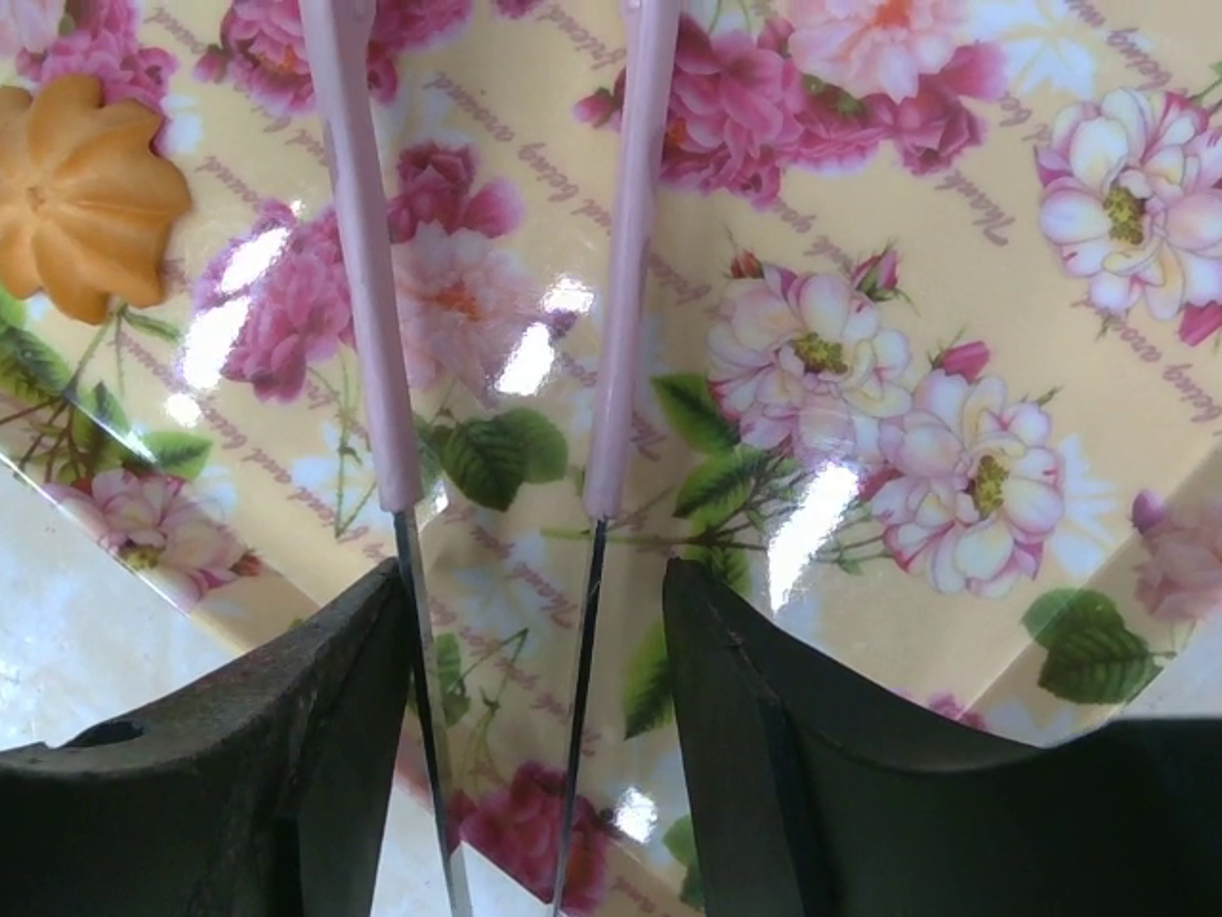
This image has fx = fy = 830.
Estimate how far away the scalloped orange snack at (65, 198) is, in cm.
15.7
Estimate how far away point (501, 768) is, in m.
0.159
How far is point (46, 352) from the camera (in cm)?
16.1
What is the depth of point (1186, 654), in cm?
15.0
